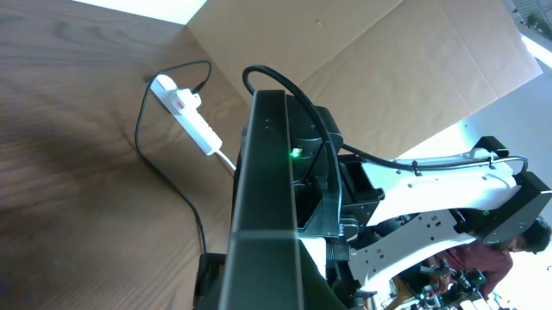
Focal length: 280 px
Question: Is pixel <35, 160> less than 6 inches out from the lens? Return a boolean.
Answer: False

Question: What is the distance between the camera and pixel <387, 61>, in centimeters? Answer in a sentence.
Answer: The camera sees pixel <387, 61> at a depth of 87.3 centimeters.

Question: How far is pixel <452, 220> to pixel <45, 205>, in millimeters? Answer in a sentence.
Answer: The distance separating pixel <452, 220> and pixel <45, 205> is roughly 507 millimeters.

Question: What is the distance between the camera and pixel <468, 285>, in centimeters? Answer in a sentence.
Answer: In this image, the depth of pixel <468, 285> is roughly 143.8 centimeters.

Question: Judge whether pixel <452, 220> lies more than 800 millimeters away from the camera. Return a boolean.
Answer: False

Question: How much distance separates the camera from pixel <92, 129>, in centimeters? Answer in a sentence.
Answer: Pixel <92, 129> lies at roughly 42.0 centimeters from the camera.

